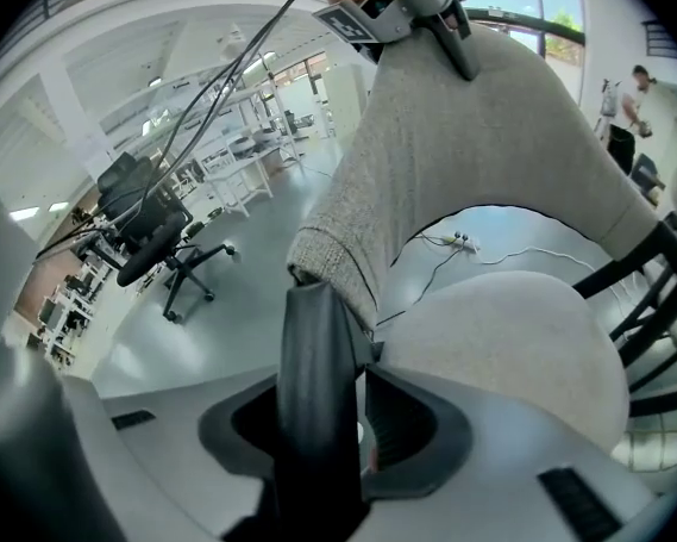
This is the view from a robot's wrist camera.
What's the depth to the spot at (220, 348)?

0.76 metres.

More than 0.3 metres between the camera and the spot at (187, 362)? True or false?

True.

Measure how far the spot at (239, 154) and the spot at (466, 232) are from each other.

2.40 metres.

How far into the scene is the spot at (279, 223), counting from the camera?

1.35 metres.

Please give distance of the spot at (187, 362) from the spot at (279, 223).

1.13 metres.

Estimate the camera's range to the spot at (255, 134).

1.93 metres.

